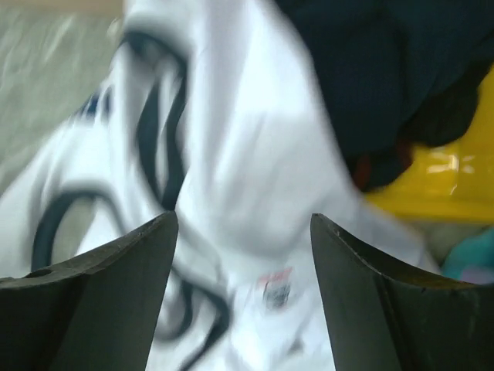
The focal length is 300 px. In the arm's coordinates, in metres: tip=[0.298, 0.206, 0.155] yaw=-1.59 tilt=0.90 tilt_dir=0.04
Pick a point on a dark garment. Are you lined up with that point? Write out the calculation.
Dark garment: pixel (387, 56)
Spot straight below the gripper: (252, 212)
Gap right in the image: about 0.093 m
Gap up in the image: about 0.109 m
Image right, in the arm's axes = (cos(yaw), sin(yaw)) = (cos(-1.59), sin(-1.59)) = (-0.019, -1.000)
Image up, in the arm's axes = (-sin(yaw), cos(yaw)) = (1.000, -0.019)
Move = gap right * image right + gap up * image up = 0.093 * (-0.019, -1.000) + 0.109 * (1.000, -0.019) = (0.107, -0.095) m
Goal = tip + move = (0.298, 0.206) + (0.107, -0.095) = (0.405, 0.111) m
Length of the move = sqrt(0.107^2 + (-0.095)^2) = 0.143 m
Lined up (within 0.02 m)? 0.143 >= 0.02, so no
